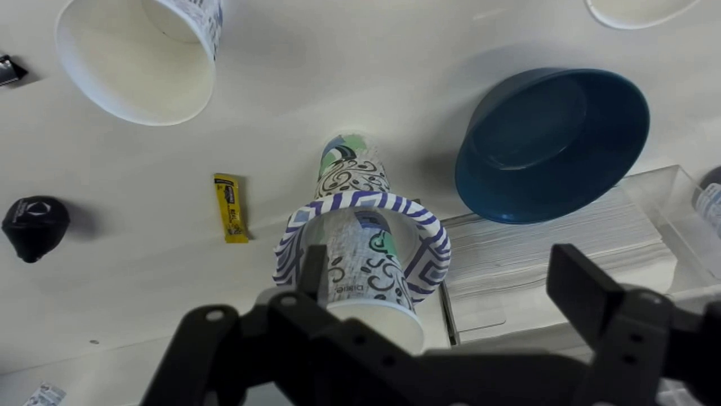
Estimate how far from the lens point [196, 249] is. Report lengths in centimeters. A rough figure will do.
55 centimeters, roughly.

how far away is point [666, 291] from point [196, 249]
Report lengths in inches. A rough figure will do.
Looks like 23 inches.

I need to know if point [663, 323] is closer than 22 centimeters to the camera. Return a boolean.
True

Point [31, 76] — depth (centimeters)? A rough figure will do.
Somewhere near 37 centimeters.

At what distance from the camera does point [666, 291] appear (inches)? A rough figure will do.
The depth is 19 inches.

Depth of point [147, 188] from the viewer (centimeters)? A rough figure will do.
Point [147, 188] sits about 46 centimeters away.

